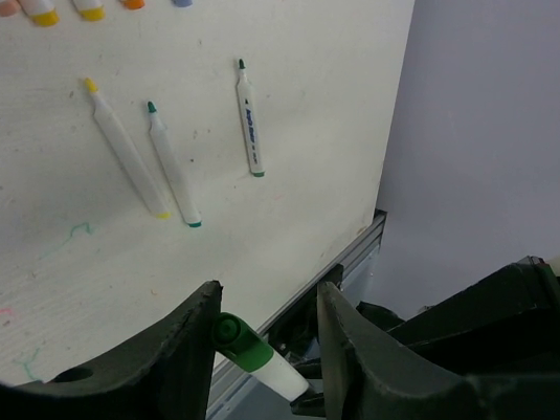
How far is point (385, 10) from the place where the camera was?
0.529 m

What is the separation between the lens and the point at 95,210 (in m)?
0.262

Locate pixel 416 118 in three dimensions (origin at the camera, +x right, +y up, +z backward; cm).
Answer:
(24.1, 16.1, -71.4)

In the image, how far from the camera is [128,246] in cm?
29.4

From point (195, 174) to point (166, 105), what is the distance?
6.4 cm

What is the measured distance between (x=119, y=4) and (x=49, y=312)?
18.9 centimetres

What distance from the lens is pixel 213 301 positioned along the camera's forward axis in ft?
0.378

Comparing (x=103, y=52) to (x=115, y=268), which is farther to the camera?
(x=115, y=268)

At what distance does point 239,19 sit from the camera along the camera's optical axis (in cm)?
31.4

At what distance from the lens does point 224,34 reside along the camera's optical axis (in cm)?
30.6

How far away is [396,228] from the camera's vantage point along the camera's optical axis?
2.673ft

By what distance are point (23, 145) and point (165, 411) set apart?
0.193 metres

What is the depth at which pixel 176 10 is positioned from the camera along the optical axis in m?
0.264

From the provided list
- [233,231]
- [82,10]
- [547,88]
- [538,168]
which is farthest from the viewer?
[538,168]

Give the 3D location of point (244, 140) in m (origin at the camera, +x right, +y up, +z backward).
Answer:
(-0.032, 0.062, -0.368)

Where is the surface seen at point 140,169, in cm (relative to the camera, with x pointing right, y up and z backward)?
(-9.3, 2.7, -27.6)

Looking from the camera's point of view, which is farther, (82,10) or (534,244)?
(534,244)

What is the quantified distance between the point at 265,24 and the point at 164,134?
5.31 inches

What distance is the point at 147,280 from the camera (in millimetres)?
321

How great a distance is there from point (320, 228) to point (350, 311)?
0.476 m

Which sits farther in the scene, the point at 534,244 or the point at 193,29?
the point at 534,244

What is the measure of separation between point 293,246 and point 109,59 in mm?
338

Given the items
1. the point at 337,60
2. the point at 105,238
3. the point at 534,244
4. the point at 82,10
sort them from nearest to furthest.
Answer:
1. the point at 82,10
2. the point at 105,238
3. the point at 337,60
4. the point at 534,244
